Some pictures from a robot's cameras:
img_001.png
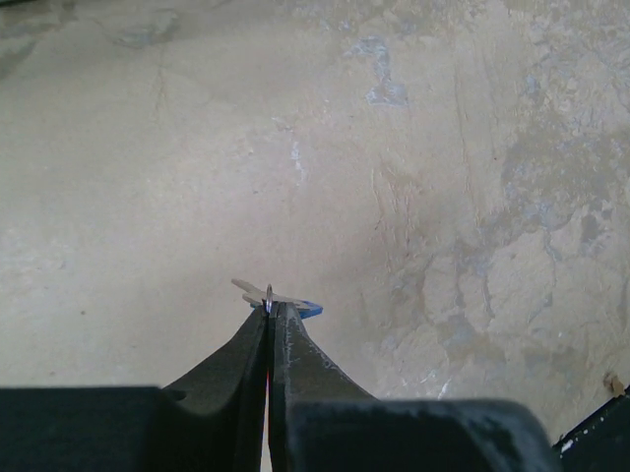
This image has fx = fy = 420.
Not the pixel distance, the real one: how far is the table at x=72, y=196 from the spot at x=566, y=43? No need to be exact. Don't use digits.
Three hundred seventy-three millimetres
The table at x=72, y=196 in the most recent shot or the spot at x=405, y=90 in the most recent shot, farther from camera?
The spot at x=405, y=90 in the most recent shot
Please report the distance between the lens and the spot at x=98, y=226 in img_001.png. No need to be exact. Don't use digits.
Two hundred forty-two millimetres
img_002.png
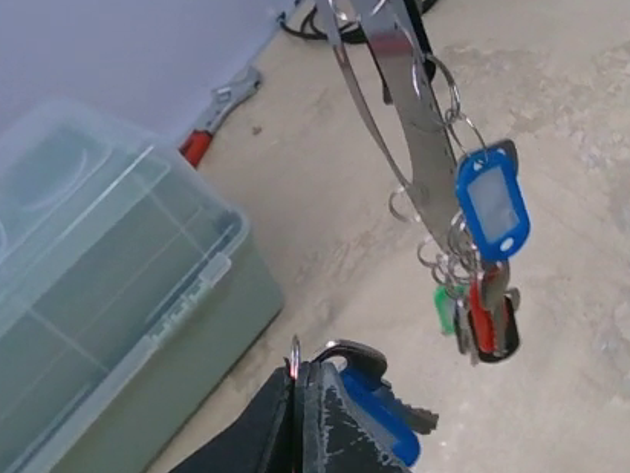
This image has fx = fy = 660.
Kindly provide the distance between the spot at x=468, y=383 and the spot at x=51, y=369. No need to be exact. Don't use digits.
Two hundred ninety-five millimetres
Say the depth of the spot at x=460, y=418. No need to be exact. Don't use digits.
Four hundred sixty-five millimetres
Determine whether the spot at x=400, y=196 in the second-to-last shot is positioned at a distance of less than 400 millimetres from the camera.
Yes
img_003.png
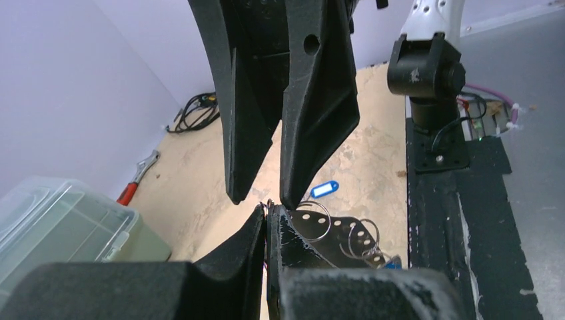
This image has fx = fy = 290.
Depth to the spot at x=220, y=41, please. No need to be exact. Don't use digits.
One hundred fifty-two millimetres
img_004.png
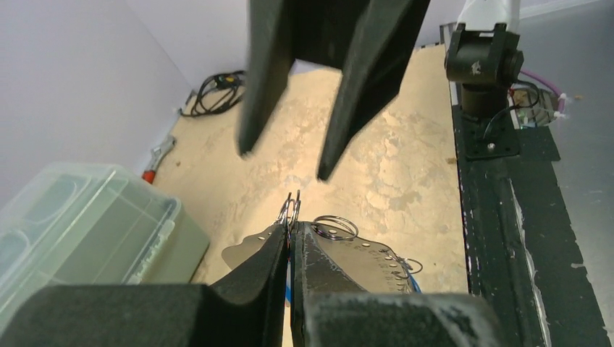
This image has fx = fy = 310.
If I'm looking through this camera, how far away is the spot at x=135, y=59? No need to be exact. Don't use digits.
Eight hundred millimetres
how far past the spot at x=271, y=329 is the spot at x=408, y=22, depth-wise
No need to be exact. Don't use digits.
Fifty-two millimetres
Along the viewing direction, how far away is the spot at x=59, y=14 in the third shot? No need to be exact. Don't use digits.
Six hundred ninety-three millimetres
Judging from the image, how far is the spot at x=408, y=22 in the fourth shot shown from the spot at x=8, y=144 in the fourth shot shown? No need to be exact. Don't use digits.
Seven hundred twenty-five millimetres
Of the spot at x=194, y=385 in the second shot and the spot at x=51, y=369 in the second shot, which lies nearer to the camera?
The spot at x=51, y=369 in the second shot
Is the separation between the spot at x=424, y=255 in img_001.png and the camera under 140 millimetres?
No
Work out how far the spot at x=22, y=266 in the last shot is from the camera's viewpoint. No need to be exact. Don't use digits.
Three hundred twenty-eight millimetres
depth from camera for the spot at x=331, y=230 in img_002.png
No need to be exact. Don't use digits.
Six hundred forty-three millimetres
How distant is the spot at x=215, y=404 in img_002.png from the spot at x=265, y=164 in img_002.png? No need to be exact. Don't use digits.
Two hundred ninety-seven millimetres
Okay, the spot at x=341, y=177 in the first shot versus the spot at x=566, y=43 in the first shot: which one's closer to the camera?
The spot at x=341, y=177 in the first shot
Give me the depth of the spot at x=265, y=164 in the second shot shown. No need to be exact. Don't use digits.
Seven hundred fifty-two millimetres
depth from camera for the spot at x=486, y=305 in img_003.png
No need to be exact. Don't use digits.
Two hundred seventy-seven millimetres
